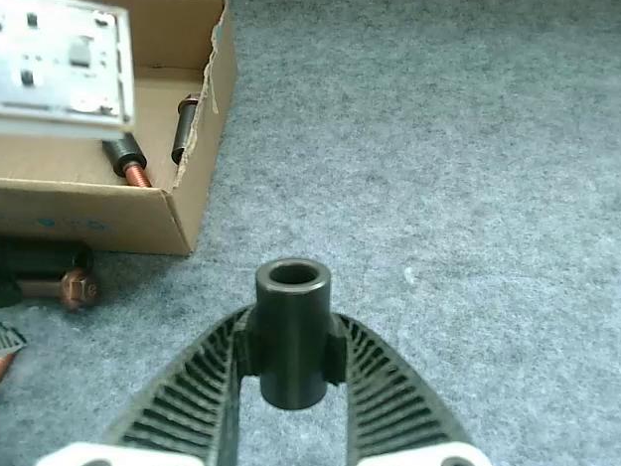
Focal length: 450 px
The estimated distance from pixel x=376, y=129 to the black sleeve seen at x=291, y=295 is 7.7 inches.
The distance from the camera to the black sleeve seen at x=291, y=295 comes out to 4.0 inches.
In this photo, of pixel x=53, y=223 and pixel x=166, y=166, the one closer to the camera is pixel x=53, y=223.
By my estimate, pixel x=376, y=129 is 10.8 inches from the camera.
The camera sees pixel x=306, y=143 at a depth of 10.6 inches.
